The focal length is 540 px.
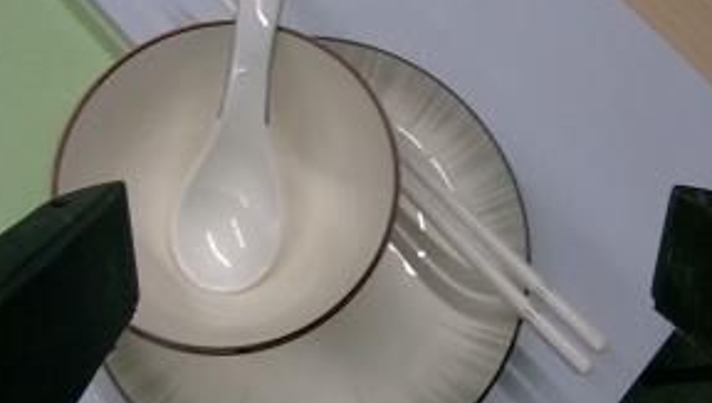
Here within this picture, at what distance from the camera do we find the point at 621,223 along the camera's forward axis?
0.886 feet

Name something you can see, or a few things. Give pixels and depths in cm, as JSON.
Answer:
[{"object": "bowl", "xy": [320, 156], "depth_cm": 22.9}]

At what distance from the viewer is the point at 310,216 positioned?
0.755ft

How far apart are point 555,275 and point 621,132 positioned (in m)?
0.089

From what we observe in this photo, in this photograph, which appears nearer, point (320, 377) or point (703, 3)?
point (320, 377)

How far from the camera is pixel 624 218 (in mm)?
271

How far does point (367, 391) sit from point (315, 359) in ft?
0.082

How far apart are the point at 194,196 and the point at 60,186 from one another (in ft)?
0.170

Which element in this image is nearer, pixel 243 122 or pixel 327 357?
pixel 243 122

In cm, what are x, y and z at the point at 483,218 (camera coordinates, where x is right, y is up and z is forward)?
(5.7, -0.7, 24.3)

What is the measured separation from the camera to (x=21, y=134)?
0.240m

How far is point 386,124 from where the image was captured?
0.187 m

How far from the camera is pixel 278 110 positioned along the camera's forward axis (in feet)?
0.736

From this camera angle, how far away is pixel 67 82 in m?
0.249

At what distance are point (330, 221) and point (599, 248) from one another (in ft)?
0.446

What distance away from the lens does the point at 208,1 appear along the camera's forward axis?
0.899 ft

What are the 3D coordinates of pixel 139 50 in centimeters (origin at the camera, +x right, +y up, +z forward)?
(-7.6, 5.3, 18.5)

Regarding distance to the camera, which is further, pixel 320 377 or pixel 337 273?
pixel 320 377
